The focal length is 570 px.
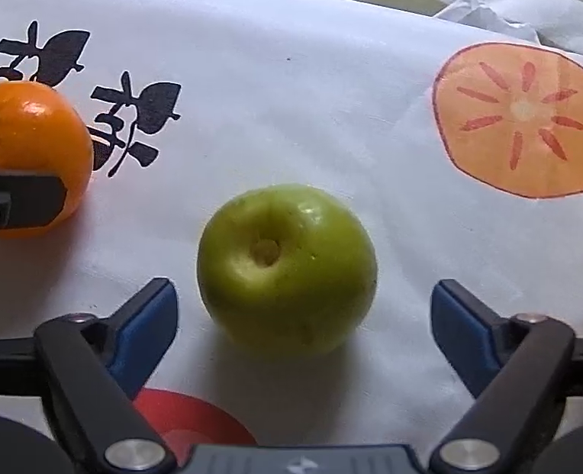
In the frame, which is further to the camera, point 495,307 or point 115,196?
point 115,196

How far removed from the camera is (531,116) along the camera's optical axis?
0.220 m

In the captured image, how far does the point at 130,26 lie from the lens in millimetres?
261

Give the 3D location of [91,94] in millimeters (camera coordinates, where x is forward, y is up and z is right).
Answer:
(243, 63, -92)

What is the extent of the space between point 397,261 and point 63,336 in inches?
5.20

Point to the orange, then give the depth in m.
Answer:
(18, 155), 0.178 m

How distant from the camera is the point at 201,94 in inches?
9.36

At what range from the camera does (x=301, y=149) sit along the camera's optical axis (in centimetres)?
22.2

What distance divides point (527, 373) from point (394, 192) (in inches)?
5.37

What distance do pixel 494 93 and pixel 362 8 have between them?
7.9cm

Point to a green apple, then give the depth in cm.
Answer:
[288,269], 15.0 cm

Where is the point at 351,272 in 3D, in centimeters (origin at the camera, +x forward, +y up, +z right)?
(15.0, -1.0, 1.6)

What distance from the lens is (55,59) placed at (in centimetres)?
25.5

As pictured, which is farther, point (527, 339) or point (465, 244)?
point (465, 244)

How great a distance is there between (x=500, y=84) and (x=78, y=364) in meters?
0.209

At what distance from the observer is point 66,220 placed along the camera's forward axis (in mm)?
215

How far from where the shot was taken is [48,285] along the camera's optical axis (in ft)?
0.666

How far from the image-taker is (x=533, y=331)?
0.306 feet

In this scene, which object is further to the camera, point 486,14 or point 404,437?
point 486,14
